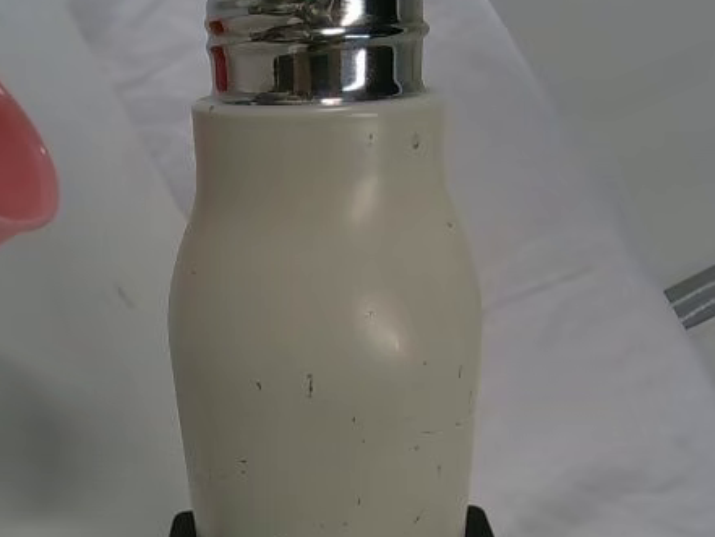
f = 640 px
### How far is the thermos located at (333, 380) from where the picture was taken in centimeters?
11 centimetres

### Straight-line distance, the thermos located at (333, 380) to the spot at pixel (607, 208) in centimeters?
49 centimetres

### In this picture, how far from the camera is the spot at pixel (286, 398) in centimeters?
11 centimetres

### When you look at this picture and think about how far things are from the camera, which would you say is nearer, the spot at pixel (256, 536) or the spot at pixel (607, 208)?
the spot at pixel (256, 536)

